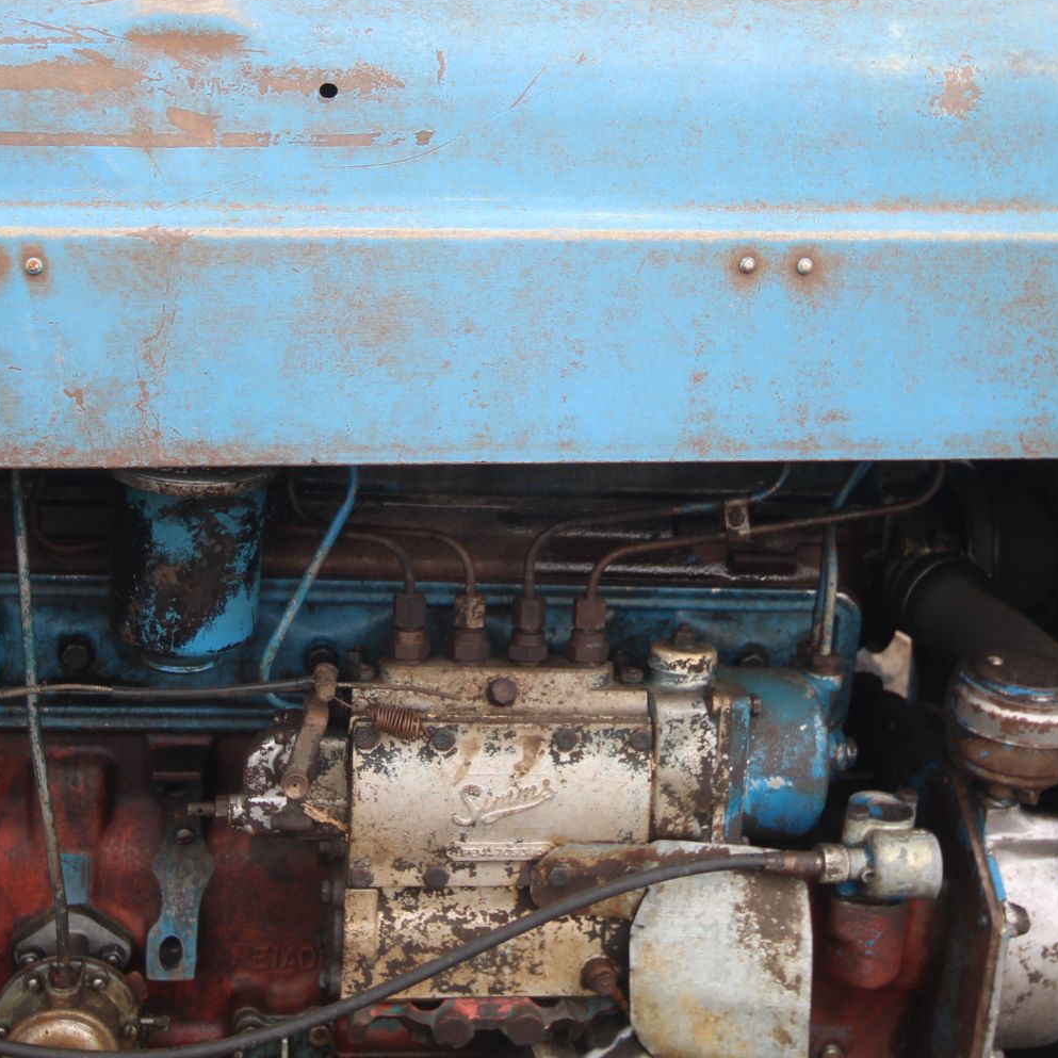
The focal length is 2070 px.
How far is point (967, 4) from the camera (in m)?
0.924
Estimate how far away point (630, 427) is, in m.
0.895
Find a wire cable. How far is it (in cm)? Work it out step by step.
Position in the image: (32, 713)
Edge pixels: (15, 468), (61, 955)
Size in the image = √((61 - 15)² + (955 - 468)²) = 489 px
Actual size ≈ 22.7 cm
Distance from the camera = focal length · actual size / size in the image = 2070 · 22.7 / 489 = 96.1 cm
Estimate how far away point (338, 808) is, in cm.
96.1
